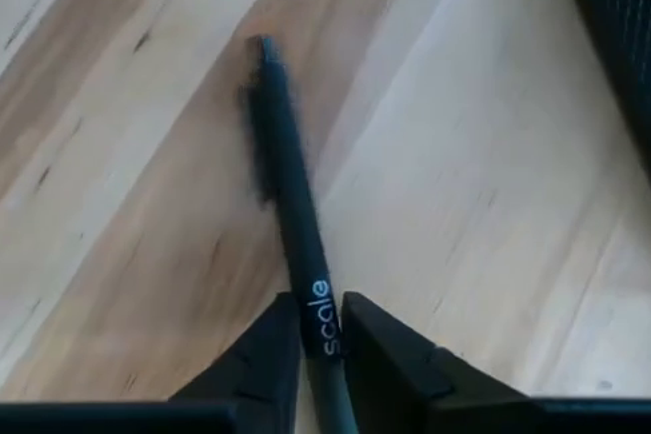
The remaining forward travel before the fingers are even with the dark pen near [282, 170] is 0.4 in.
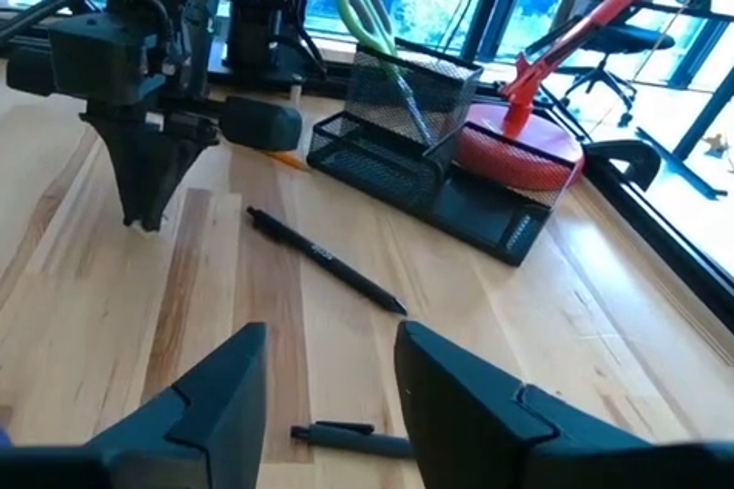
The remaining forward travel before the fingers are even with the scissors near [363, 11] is 14.9 in.
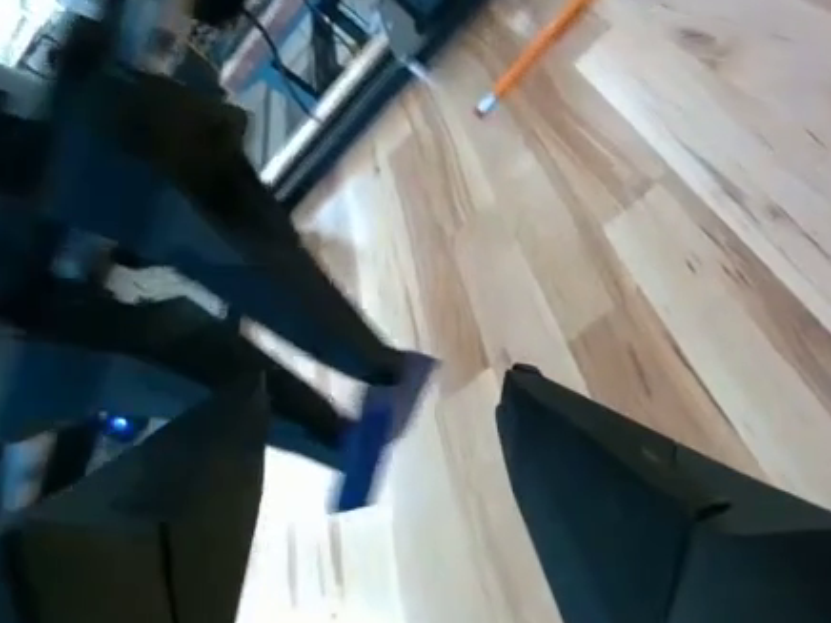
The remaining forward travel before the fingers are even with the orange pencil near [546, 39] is 15.5 in.
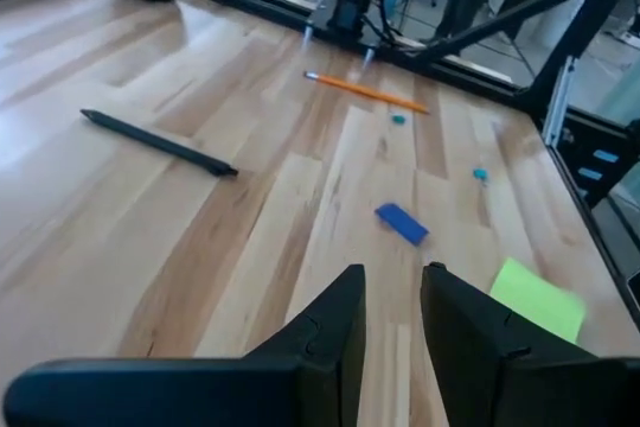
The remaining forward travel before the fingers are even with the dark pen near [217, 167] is 9.1 in.
